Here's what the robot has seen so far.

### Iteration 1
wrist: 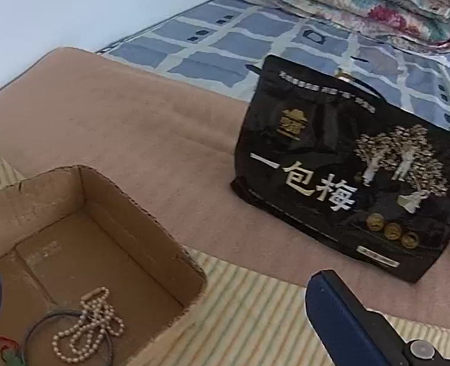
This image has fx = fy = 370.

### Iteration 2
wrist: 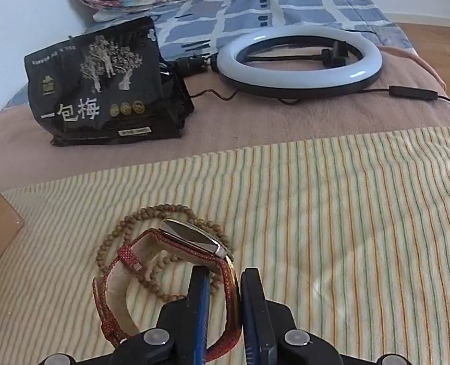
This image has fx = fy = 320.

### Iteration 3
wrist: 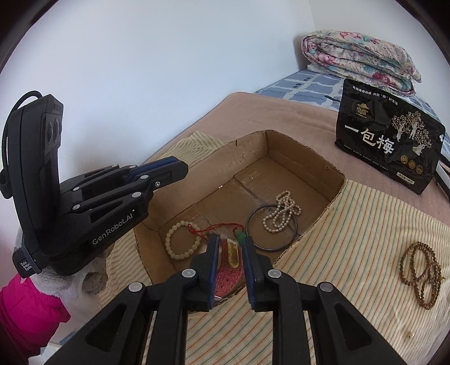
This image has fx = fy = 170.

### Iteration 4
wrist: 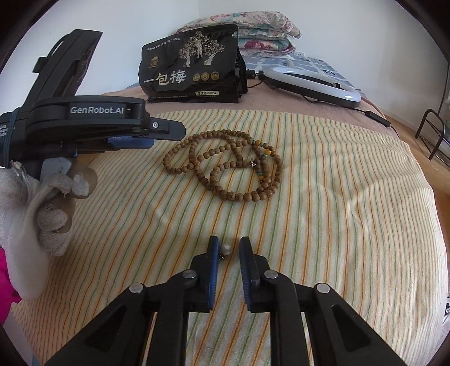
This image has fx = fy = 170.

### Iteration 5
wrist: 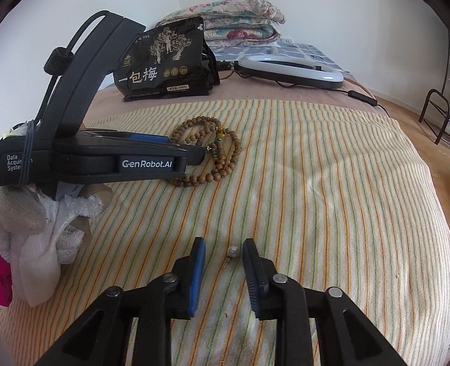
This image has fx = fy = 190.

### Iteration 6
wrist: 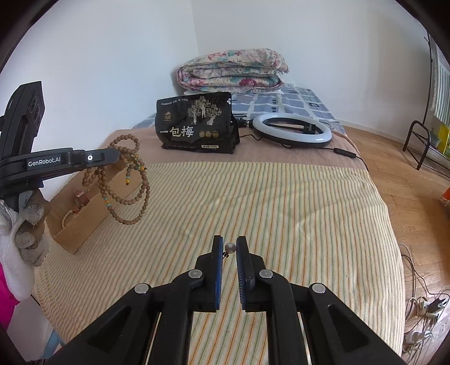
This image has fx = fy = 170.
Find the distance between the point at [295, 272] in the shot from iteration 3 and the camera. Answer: 0.185 m
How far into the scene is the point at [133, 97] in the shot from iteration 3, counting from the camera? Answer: 0.332 m
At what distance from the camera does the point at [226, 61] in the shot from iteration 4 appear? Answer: 0.228 m
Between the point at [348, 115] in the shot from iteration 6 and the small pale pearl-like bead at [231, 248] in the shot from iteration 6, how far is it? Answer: 1.795 m
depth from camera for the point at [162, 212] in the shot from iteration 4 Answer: 0.146 m
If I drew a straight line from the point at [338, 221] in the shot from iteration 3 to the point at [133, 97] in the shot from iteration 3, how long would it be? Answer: 0.493 m
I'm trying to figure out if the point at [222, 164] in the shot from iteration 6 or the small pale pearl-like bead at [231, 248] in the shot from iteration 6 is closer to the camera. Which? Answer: The small pale pearl-like bead at [231, 248] in the shot from iteration 6
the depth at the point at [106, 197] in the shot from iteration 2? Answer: 0.341 m
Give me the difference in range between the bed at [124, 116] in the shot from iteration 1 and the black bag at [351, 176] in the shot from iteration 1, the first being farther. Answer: 0.141 m
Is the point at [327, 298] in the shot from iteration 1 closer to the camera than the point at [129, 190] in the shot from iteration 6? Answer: Yes
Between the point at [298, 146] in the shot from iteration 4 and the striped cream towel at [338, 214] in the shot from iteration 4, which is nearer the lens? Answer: The striped cream towel at [338, 214] in the shot from iteration 4
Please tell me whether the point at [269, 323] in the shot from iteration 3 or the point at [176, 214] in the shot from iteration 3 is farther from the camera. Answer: The point at [176, 214] in the shot from iteration 3
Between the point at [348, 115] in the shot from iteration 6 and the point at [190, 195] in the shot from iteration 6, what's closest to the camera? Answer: The point at [190, 195] in the shot from iteration 6
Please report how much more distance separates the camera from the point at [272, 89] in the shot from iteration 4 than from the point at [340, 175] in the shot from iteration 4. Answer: 0.162 m
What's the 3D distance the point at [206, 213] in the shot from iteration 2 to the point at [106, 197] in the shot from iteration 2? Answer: 0.124 m
